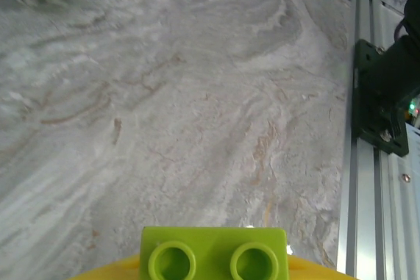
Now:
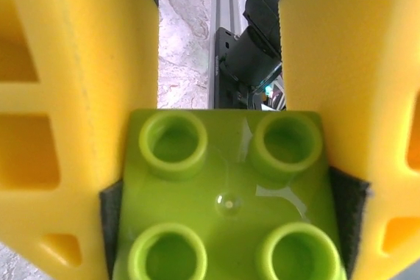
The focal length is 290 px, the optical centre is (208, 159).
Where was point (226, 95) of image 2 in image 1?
[367, 109]
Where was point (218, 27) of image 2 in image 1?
[358, 39]
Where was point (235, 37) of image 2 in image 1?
[377, 49]
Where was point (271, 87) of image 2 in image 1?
[415, 104]
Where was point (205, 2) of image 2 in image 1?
[344, 14]
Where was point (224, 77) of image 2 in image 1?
[365, 90]
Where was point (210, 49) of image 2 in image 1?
[348, 61]
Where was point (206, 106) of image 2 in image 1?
[342, 121]
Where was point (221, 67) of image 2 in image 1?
[362, 80]
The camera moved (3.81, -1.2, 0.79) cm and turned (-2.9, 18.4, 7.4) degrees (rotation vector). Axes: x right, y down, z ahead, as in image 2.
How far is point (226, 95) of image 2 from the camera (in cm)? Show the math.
In image 1: (367, 109)
Lens distortion: small
Without the rotation = (367, 109) rotated by (2.9, -18.4, -7.4) degrees = (255, 87)
Shift in x = 255 - 226 = 29 px
Pixels from centre = 255 - 208 = 47 px
Depth = (focal length * move right - pixels from centre * move ahead) / shift = (290 * 3.81 - 47 * 0.79) / 29 = (1104.9 - 37.13) / 29 = 1067.77 / 29 = 36.8 cm
